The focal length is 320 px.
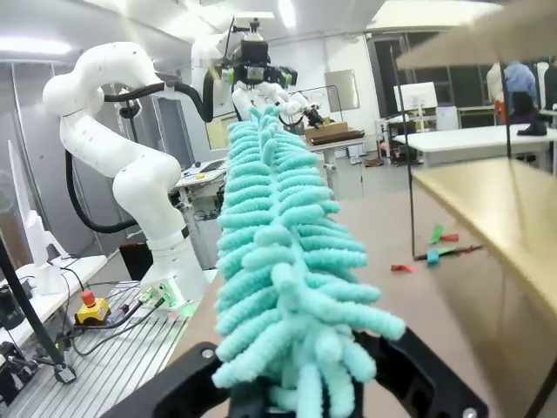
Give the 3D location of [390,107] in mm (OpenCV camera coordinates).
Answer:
(2311, -2271, 5939)

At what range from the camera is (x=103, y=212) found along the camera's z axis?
3.800 metres

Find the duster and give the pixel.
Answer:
[279,262]

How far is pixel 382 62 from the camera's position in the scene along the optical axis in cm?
559.6

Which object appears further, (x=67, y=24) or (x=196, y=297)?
(x=67, y=24)

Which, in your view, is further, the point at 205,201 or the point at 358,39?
the point at 358,39

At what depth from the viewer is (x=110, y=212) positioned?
3.961m

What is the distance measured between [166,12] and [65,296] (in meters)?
3.495

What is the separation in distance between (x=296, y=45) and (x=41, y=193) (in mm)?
5024

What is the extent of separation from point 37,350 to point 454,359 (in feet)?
2.596

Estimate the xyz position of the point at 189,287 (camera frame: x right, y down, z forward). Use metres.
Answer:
(-0.236, 0.186, 0.792)

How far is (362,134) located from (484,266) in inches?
71.54

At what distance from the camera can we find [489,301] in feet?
1.222

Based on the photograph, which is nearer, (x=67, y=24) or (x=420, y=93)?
(x=67, y=24)

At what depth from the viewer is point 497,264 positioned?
0.447 meters

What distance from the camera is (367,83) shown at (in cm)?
573.8

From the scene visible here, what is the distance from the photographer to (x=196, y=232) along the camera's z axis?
2294 mm

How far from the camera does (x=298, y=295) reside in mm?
93
